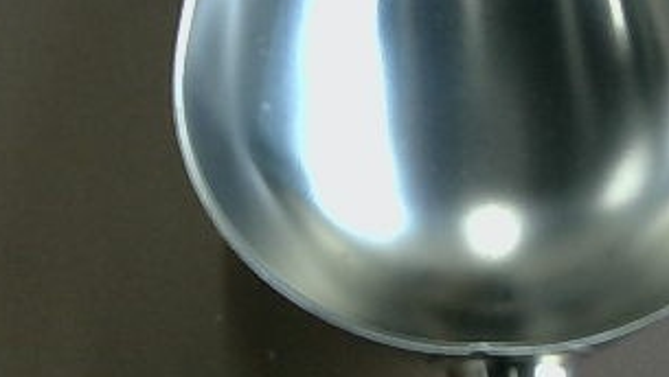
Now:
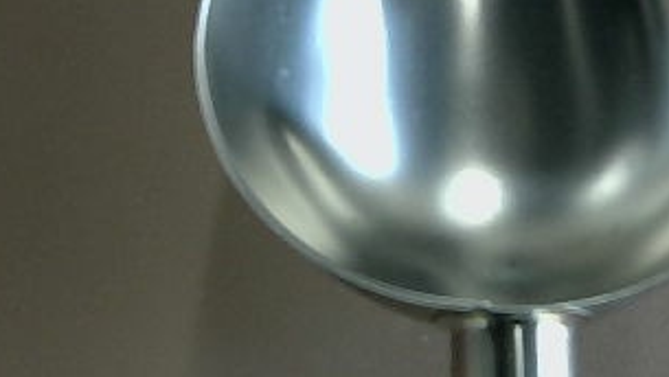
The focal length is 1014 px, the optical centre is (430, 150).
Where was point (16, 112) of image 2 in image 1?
out of view
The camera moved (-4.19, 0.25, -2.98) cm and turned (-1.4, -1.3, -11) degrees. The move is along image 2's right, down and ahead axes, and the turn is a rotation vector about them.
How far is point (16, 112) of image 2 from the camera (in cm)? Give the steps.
In image 1: out of view, so can't triangulate
Depth by eye ≈ 22.8 cm
